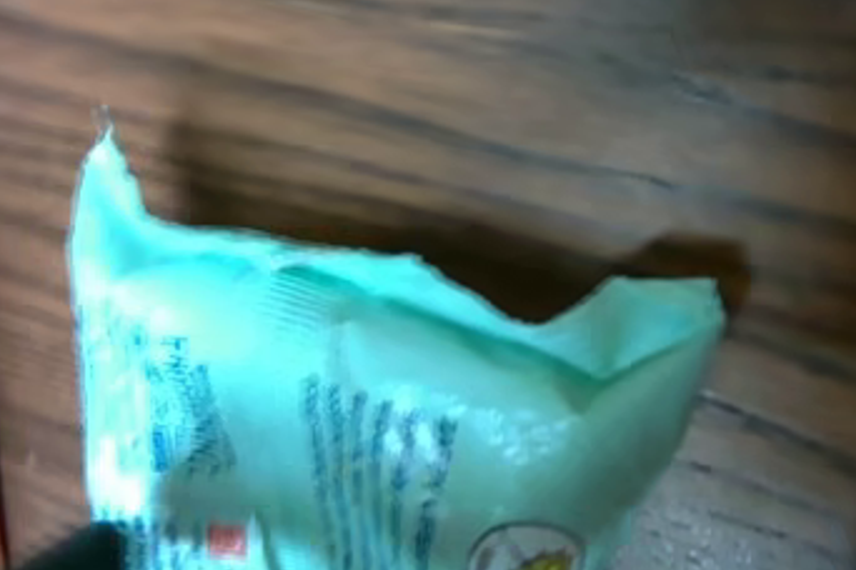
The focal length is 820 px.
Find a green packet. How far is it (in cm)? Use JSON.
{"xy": [379, 453], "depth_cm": 8.2}
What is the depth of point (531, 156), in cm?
9.8
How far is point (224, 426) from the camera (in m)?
0.090
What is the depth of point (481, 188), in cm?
10.1
